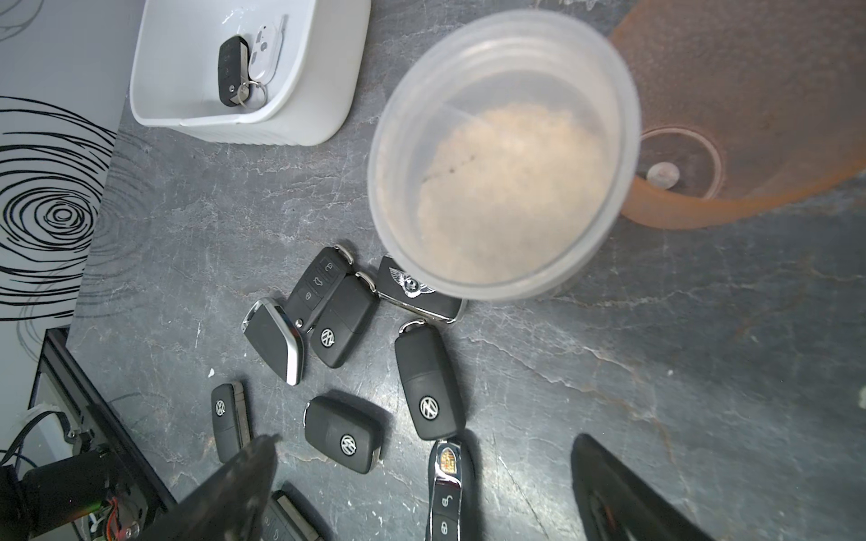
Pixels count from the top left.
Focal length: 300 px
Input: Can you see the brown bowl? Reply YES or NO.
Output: YES
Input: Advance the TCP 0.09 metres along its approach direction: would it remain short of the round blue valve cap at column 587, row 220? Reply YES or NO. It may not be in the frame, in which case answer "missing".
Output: missing
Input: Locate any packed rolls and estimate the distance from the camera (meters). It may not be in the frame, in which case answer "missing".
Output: missing
